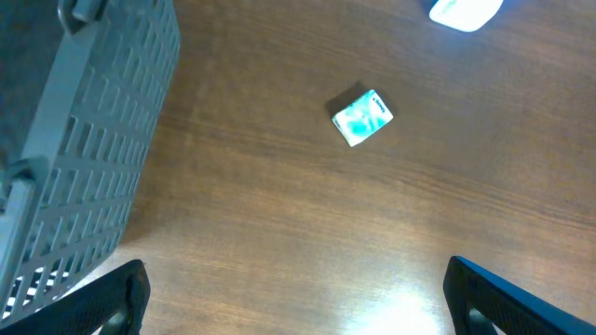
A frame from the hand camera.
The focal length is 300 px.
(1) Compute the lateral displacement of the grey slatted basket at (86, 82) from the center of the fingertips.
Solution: Should be 15.1cm to the left.
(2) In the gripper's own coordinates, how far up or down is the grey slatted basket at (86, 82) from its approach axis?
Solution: Shift 3.4cm up.
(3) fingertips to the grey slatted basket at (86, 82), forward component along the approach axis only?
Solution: Something like 14.6cm.
